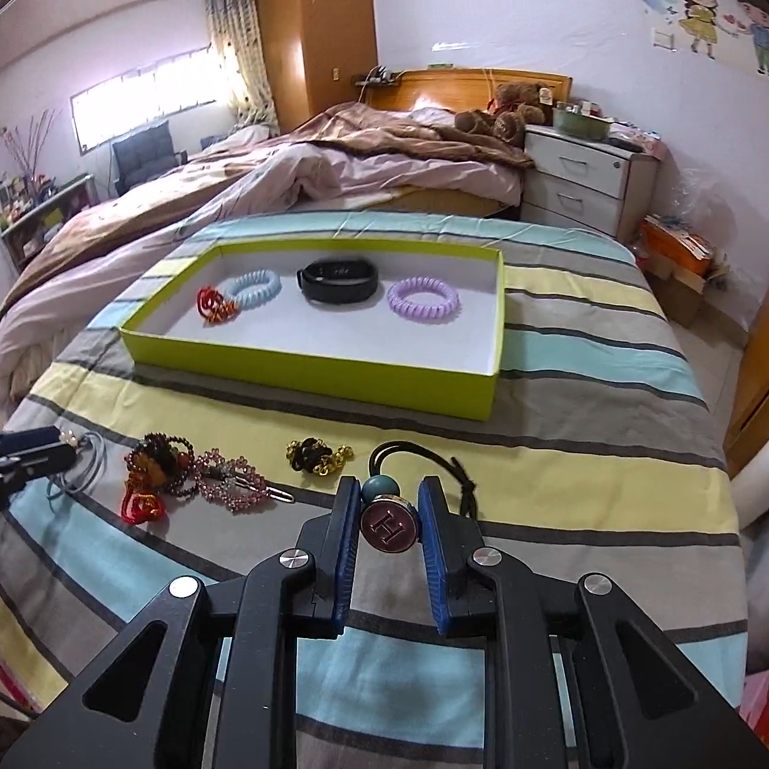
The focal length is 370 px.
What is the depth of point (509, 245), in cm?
34.1
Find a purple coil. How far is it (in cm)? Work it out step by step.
Location: (425, 299)
Endpoints: (387, 298), (459, 298)
Size in pixels = 459 - 387 = 72 px
Actual size ~ 5.4 cm
Distance from the camera = focal length * actual size / size in pixels = 370 * 5.4 / 72 = 27.8 cm
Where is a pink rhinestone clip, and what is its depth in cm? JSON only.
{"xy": [235, 472], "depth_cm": 16.9}
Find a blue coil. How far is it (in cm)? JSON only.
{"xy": [252, 286], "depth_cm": 31.4}
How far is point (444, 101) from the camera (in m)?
1.504
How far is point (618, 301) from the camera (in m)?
0.269
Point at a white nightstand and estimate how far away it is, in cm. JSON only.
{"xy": [584, 171], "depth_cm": 88.5}
